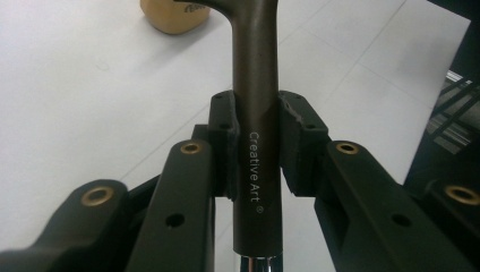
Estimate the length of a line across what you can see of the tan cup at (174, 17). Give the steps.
True span ≈ 7.1 cm
Edge pixels: (146, 17), (207, 17)
Apparent span = 207 − 146 = 61 px
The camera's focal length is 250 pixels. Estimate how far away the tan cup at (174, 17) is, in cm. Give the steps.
Depth = focal length × true span / apparent span = 250 × 7.1 / 61 = 29.1 cm
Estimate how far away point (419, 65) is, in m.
0.34
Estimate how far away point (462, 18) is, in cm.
41.7
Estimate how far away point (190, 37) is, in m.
0.30
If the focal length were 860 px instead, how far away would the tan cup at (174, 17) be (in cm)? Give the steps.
Depth = focal length × true span / apparent span = 860 × 7.1 / 61 = 100.1 cm
